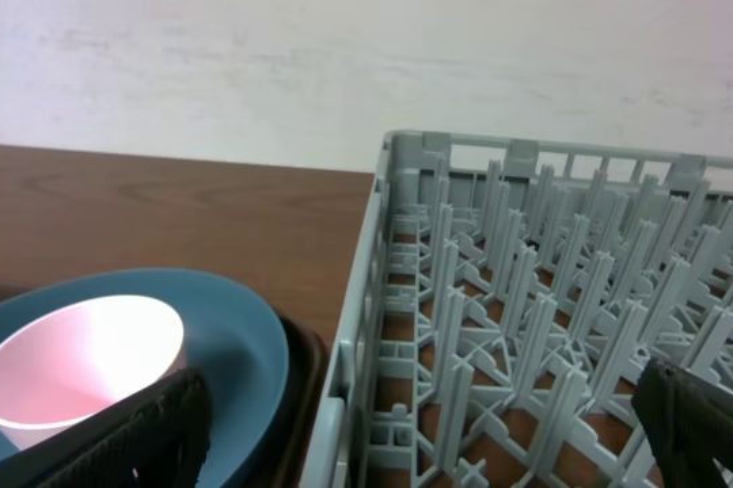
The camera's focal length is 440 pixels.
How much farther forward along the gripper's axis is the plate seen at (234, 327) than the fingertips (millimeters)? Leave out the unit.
177
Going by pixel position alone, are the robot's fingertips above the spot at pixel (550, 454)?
yes
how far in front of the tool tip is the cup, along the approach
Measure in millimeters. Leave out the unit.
105
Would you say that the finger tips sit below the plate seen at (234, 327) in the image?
yes
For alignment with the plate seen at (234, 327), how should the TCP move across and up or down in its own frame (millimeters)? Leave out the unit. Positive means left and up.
[+127, -107]
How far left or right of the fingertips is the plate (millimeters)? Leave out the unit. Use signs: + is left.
+127
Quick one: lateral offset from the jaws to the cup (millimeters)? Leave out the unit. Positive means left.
+162
